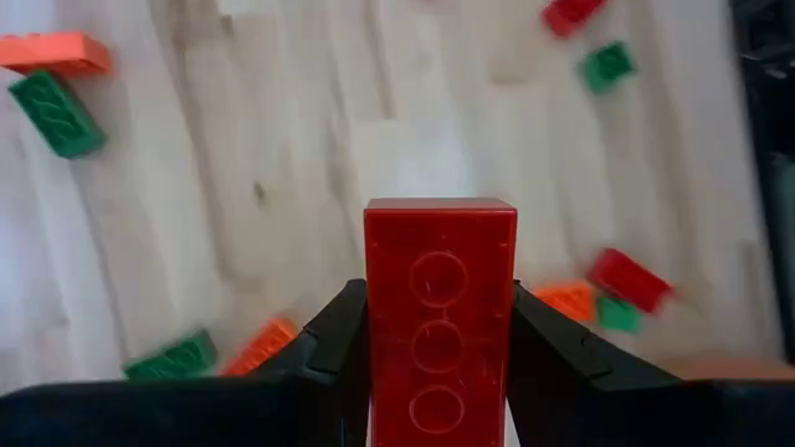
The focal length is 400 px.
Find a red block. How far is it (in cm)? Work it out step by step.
Location: (616, 275)
Opposite edges: (597, 261), (661, 300)
Span in the image = √((661 - 597)² + (300 - 261)²) = 75 px
True span ≈ 6.2 cm
Distance from the camera = focal length · true span / span in the image = 400 · 6.2 / 75 = 33.1 cm
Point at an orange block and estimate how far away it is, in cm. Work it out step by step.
Location: (67, 54)
Opposite edges: (53, 32), (55, 72)
Span in the image = √((55 - 53)² + (72 - 32)²) = 40 px
True span ≈ 2.9 cm
Distance from the camera = focal length · true span / span in the image = 400 · 2.9 / 40 = 29.0 cm
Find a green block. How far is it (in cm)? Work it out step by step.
Location: (51, 104)
Opposite edges: (37, 129), (78, 99)
Span in the image = √((78 - 37)² + (129 - 99)²) = 51 px
True span ≈ 3.8 cm
Distance from the camera = focal length · true span / span in the image = 400 · 3.8 / 51 = 29.8 cm
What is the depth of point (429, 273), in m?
0.08
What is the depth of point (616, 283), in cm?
34.2
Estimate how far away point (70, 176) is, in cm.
33.5
